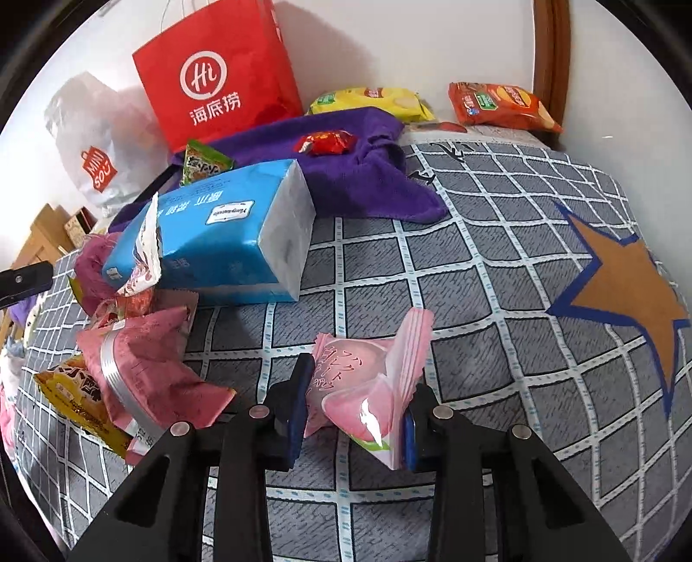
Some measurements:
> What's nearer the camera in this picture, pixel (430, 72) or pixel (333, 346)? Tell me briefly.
pixel (333, 346)
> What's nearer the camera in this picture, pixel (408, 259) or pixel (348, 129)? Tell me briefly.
pixel (408, 259)
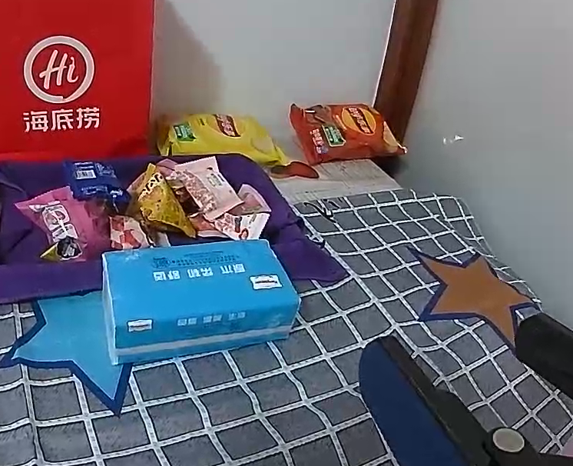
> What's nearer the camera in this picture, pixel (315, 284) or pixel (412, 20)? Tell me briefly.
pixel (315, 284)
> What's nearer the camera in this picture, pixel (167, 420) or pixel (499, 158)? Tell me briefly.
pixel (167, 420)
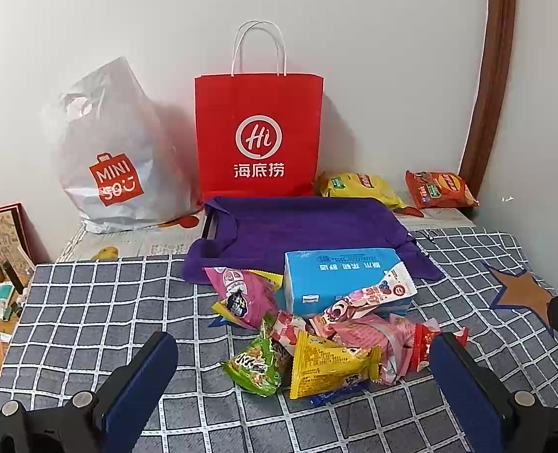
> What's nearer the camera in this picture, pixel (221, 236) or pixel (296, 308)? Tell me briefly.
pixel (296, 308)
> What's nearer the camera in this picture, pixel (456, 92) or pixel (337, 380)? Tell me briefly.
pixel (337, 380)
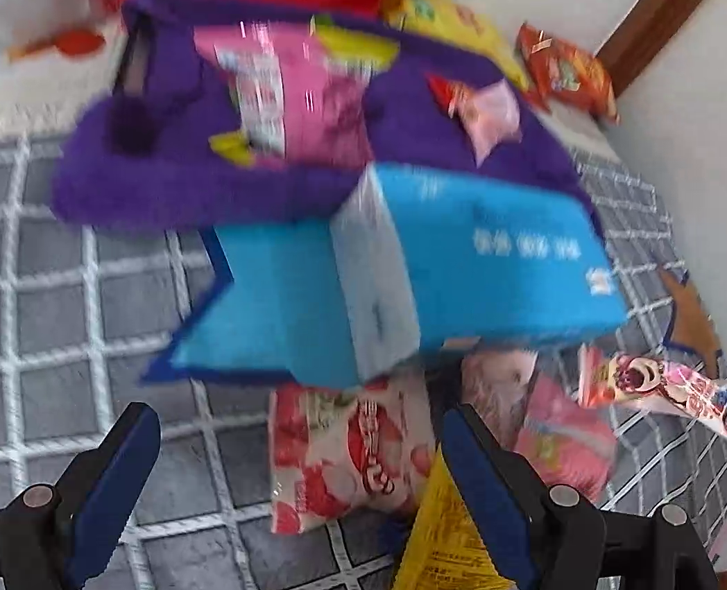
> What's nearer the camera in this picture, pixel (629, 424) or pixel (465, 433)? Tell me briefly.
pixel (465, 433)
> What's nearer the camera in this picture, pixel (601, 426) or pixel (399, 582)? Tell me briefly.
pixel (399, 582)
